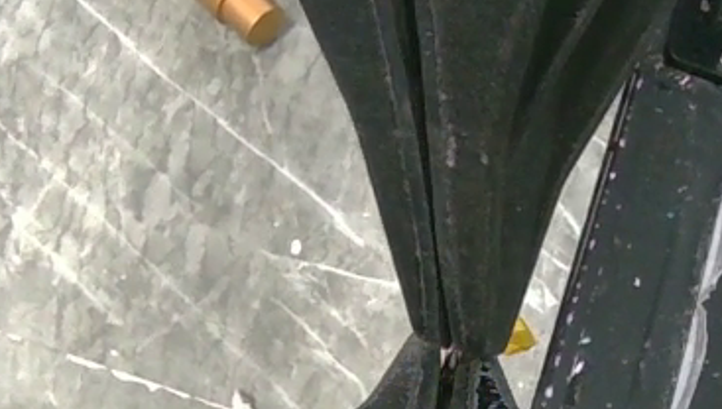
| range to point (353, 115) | 10.6 centimeters |
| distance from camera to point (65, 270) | 42.6 centimeters |
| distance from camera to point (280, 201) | 43.8 centimeters |
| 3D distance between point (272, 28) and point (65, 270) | 15.8 centimeters |
